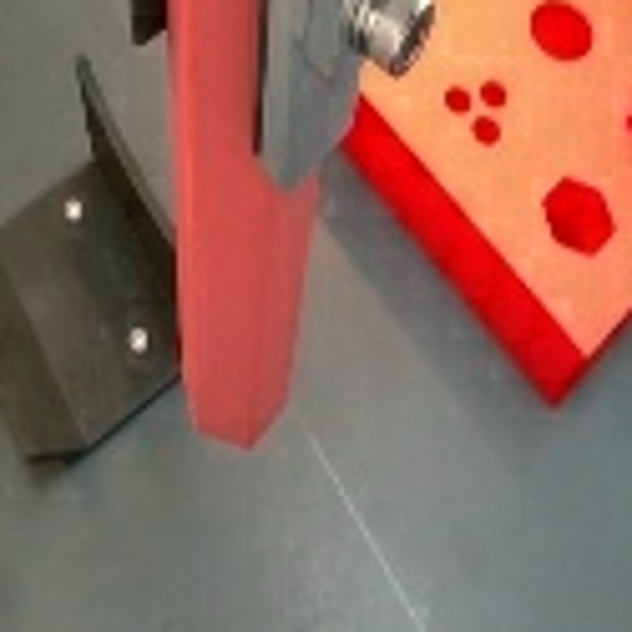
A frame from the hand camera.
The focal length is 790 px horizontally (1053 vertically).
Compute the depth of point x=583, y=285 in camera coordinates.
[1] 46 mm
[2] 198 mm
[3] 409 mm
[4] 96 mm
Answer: 3
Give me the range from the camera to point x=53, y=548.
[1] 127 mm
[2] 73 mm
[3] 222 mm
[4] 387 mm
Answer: 4
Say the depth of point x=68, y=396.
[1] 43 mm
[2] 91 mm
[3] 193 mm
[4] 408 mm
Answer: 4
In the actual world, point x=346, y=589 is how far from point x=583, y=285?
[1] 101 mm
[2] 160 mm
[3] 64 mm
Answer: 2
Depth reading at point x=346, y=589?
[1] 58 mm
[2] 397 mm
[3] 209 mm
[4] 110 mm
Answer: 2
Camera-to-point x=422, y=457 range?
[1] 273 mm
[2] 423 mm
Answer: 2
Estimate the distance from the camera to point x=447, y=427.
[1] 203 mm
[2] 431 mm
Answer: 2
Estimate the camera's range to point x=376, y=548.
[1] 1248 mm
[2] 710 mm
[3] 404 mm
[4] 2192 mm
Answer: 3
